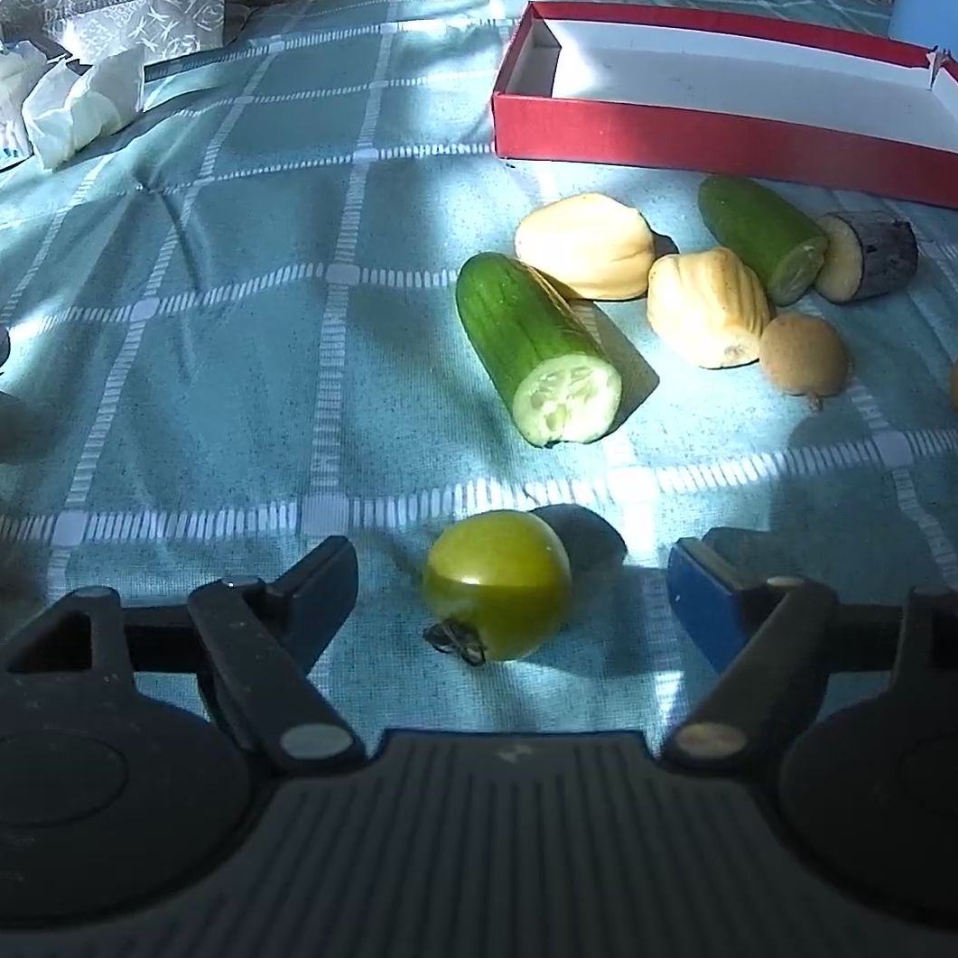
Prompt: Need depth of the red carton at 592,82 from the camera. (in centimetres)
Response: 38.7 cm

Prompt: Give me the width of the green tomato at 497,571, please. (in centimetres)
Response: 3.3 cm

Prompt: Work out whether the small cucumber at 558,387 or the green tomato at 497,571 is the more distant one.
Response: The small cucumber

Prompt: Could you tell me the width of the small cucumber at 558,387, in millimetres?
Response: 32 mm

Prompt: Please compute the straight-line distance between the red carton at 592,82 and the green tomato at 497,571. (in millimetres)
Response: 337 mm

